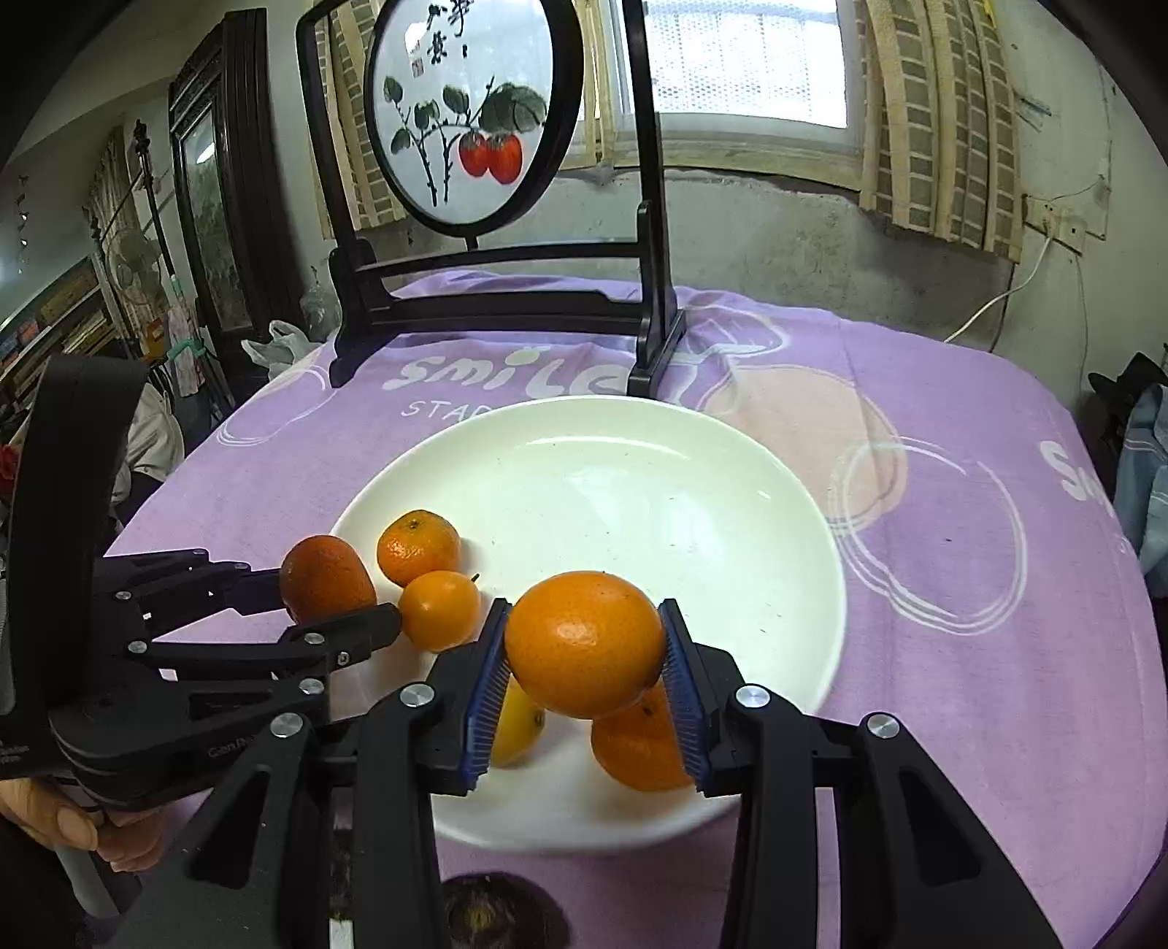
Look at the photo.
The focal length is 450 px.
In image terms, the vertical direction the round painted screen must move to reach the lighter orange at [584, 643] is down.
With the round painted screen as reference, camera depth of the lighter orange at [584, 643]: closer.
